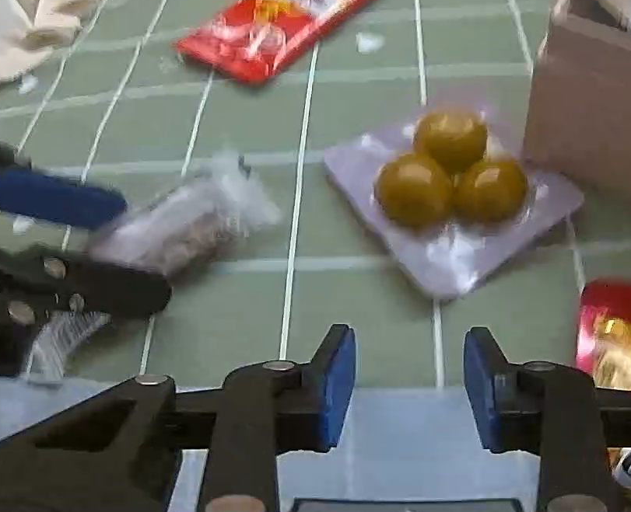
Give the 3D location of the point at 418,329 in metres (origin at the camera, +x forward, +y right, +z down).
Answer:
(0.186, 0.033, 0.024)

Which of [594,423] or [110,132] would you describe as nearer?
[594,423]

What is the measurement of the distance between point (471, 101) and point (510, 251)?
7.6cm

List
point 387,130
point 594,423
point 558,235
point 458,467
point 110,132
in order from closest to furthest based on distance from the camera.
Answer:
point 594,423
point 458,467
point 558,235
point 387,130
point 110,132

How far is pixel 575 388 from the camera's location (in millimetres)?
85

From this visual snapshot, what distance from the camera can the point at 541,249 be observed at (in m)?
0.19

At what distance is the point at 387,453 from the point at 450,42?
0.19 meters

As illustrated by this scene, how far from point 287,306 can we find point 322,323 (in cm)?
1.4

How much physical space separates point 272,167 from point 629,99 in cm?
13.7

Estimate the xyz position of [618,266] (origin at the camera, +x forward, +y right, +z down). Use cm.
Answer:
(18.3, 10.5, 0.5)

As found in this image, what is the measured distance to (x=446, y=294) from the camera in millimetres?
190

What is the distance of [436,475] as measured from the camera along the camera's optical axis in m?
0.16

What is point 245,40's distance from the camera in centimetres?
27.0

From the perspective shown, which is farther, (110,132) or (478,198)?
(110,132)

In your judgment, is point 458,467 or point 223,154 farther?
point 223,154

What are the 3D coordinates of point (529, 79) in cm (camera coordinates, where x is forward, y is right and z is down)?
(23.6, 9.4, -7.8)

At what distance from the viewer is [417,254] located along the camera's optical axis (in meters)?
0.20

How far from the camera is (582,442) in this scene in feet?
0.22

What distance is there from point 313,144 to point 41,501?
0.638ft

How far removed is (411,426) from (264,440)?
10.4 centimetres

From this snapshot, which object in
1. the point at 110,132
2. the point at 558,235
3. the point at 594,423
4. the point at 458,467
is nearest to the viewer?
the point at 594,423

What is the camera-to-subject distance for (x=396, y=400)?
0.576 feet

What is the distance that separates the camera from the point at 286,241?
8.37 inches
